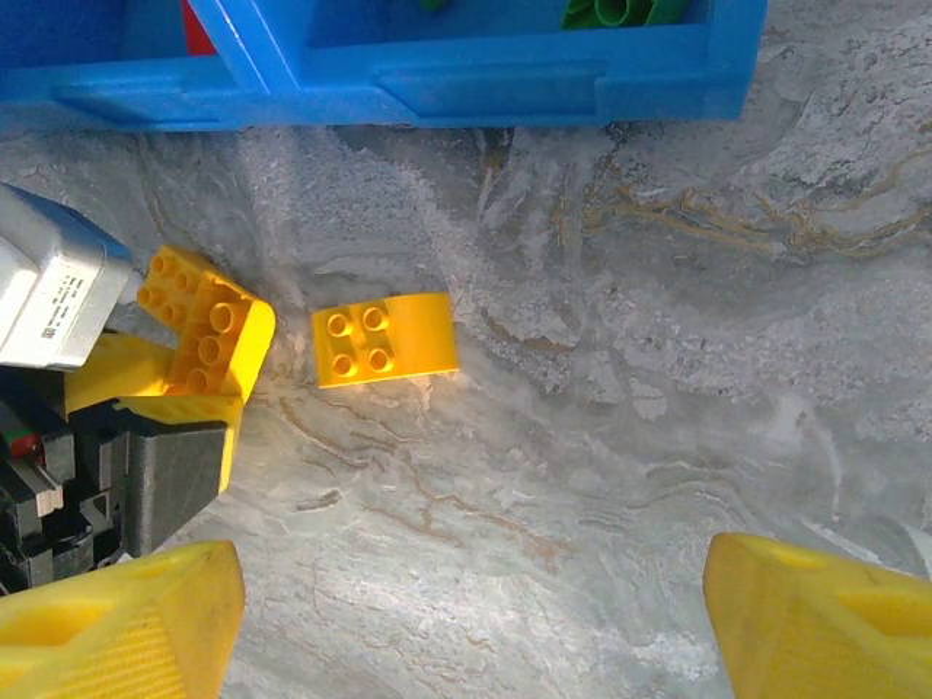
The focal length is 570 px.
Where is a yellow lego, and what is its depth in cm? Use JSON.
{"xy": [399, 335], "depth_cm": 22.0}
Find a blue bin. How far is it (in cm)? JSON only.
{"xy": [516, 61], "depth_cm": 16.8}
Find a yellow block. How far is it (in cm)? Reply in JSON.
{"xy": [224, 326], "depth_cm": 24.6}
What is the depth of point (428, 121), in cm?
21.0
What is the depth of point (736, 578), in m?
0.084
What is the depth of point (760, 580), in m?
0.077
